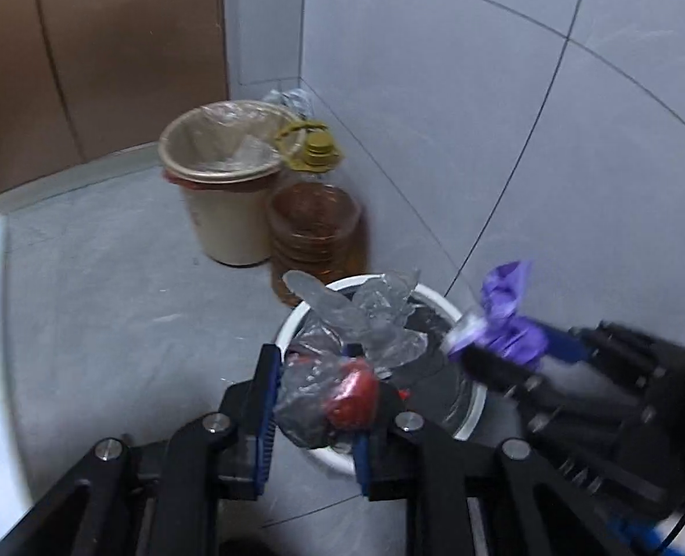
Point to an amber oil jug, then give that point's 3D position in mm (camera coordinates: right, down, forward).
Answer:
(316,230), at (-40, -73, 551)

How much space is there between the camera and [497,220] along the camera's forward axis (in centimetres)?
33.9

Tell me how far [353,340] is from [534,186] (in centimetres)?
24.5

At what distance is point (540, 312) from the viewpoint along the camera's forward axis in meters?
0.313

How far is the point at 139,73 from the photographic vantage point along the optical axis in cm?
67.5

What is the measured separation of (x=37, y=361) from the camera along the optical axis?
0.538 metres

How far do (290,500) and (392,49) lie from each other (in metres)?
0.684

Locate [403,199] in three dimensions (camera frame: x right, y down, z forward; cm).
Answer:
(8.8, -11.2, 49.9)

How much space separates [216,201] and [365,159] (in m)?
0.263

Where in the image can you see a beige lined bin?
(223,172)

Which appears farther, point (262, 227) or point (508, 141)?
point (262, 227)

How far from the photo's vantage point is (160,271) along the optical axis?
28.28 inches

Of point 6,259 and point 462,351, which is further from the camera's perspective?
point 6,259

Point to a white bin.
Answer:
(474, 412)

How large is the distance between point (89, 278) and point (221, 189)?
434 millimetres

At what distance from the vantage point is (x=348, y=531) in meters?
0.472

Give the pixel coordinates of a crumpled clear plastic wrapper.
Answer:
[362, 329]

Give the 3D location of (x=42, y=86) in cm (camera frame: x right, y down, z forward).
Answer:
(-73.5, -47.3, 55.1)

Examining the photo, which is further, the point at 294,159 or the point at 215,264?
the point at 215,264

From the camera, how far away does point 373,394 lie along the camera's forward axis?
89 millimetres

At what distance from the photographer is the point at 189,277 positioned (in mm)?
720
